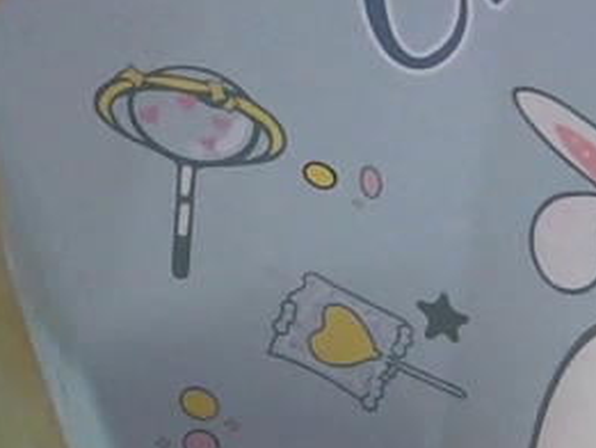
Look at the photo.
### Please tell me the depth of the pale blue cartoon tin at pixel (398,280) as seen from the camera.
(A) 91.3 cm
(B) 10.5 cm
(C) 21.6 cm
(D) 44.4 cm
B

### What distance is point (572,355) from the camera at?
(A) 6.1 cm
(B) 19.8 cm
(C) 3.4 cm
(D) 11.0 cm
D

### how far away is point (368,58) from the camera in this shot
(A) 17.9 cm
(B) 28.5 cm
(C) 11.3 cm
C

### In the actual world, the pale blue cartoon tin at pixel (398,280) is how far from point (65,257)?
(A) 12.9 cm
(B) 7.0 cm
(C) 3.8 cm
C

